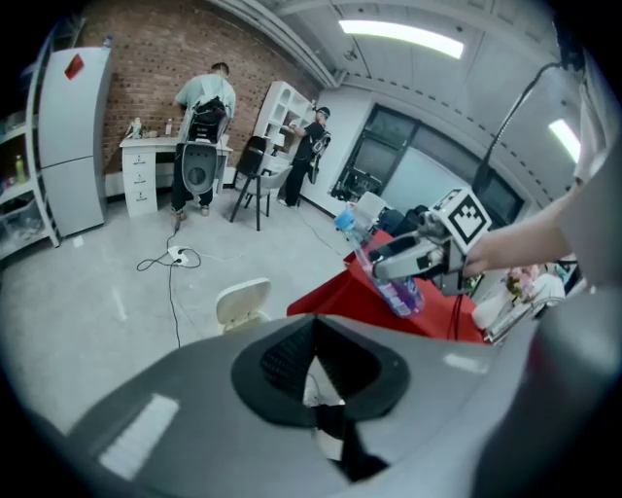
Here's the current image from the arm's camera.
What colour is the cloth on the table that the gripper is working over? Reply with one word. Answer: Red
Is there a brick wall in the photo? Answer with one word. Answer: Yes
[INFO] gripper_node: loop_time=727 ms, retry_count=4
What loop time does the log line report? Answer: The log line reports a loop time of 727 ms.
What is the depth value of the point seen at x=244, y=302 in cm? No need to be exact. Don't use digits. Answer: Forty-three centimetres.
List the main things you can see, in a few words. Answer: Fridge, desk, chairs, shelves, two people, bottle, gripper, power strip
